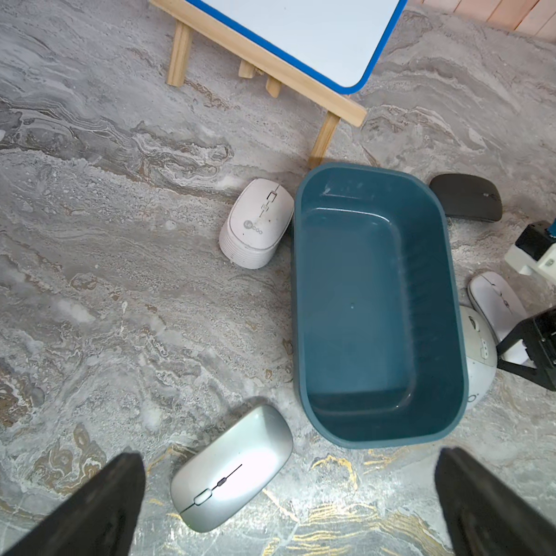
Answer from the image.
> Which is closer to the gripper's jaws: the wooden easel, or the white mouse at column 262, row 211?
The white mouse
> How far left/right must the TCP travel to sit in line with the silver mouse at column 216, row 483? (Unit: mm)
Left 63 millimeters
> Could you estimate how far the dark teal storage box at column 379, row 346 is from the fingertips of the gripper? (Unit: mm)
261 millimeters
